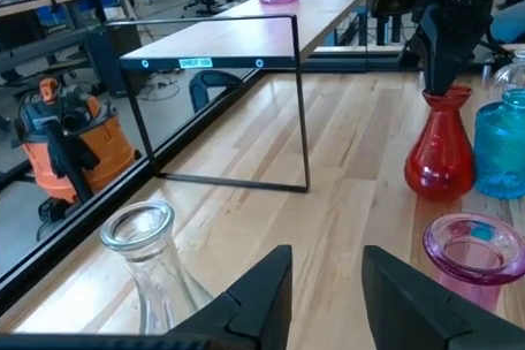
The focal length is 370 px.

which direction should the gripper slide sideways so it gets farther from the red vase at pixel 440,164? left
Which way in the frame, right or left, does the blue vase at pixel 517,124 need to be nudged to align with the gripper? left
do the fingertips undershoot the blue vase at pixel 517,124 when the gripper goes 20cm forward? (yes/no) yes
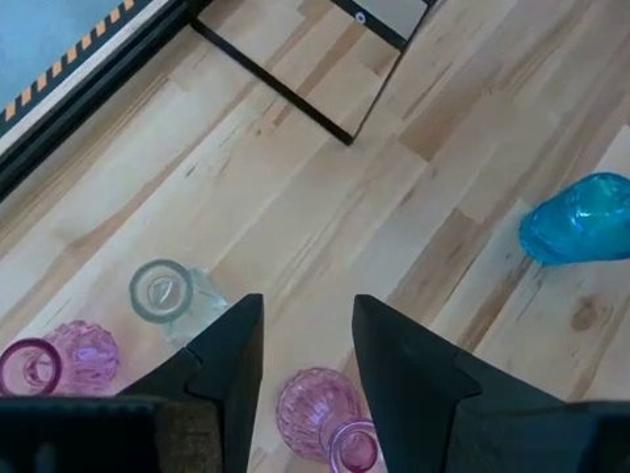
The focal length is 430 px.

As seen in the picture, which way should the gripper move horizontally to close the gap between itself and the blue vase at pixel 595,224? right
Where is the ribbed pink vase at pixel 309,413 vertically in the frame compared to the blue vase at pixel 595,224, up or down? down
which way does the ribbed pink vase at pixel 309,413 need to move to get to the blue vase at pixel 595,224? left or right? right
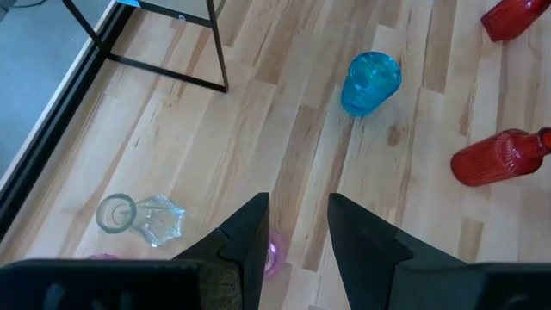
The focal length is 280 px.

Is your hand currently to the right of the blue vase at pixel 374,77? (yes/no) no
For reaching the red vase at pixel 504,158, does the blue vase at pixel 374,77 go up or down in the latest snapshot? down
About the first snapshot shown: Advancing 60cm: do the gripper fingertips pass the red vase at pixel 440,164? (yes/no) yes
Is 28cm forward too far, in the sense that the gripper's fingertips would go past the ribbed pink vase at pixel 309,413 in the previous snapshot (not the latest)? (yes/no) yes
